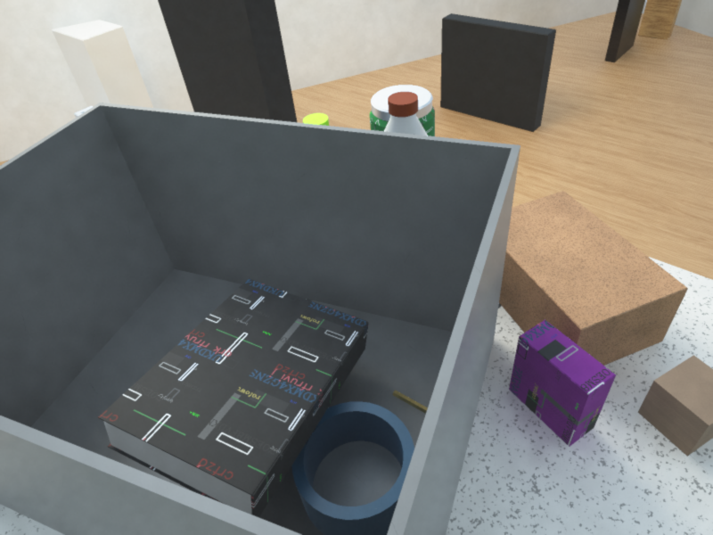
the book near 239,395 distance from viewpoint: 0.382 m
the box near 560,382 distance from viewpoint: 0.401 m
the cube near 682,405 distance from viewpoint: 0.399 m
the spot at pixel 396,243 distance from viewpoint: 0.475 m
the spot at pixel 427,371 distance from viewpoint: 0.495 m
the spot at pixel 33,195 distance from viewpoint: 0.450 m
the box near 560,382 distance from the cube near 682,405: 0.096 m
